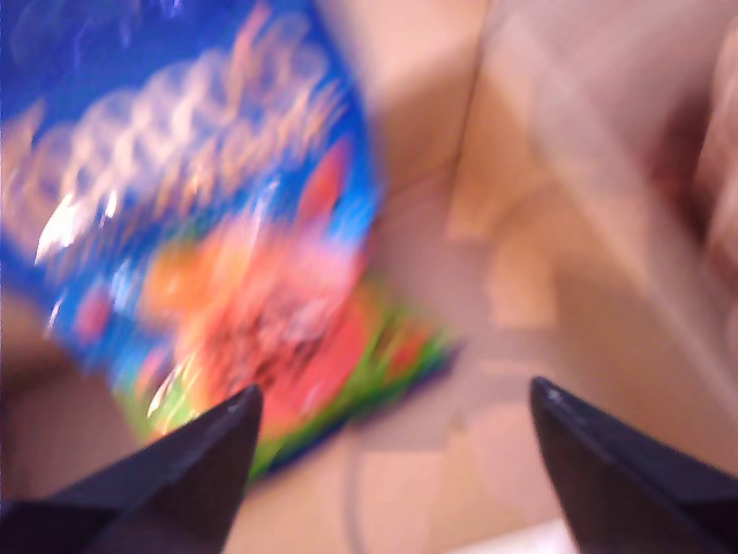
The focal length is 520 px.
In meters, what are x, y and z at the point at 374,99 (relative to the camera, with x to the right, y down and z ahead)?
(-0.001, -0.050, 0.142)

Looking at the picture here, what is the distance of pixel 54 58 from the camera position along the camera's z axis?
119 mm

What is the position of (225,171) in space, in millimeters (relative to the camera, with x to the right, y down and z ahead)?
(-37, -27, 127)

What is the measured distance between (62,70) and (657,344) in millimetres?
169

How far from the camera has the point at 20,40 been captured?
0.115m

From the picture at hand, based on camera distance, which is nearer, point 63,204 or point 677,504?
point 677,504

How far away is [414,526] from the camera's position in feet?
0.542

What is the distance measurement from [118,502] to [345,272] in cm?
7.7

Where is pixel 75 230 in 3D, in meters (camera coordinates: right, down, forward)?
(-0.071, -0.013, 0.124)

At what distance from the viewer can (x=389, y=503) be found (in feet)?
0.551

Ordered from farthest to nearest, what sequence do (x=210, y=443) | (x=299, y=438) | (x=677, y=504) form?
1. (x=299, y=438)
2. (x=210, y=443)
3. (x=677, y=504)

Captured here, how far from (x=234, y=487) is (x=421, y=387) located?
80mm

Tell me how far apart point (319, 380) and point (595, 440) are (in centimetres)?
7.8

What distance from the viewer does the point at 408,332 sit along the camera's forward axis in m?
0.167

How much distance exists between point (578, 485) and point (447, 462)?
71 millimetres

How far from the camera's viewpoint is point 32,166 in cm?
12.0

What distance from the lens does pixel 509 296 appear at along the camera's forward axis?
190 mm

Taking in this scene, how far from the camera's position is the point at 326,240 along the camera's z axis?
13.7 cm

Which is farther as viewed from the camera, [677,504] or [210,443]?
[210,443]

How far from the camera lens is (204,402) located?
142 mm

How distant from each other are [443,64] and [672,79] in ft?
0.404

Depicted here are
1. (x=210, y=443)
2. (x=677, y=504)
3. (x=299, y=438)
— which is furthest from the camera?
(x=299, y=438)
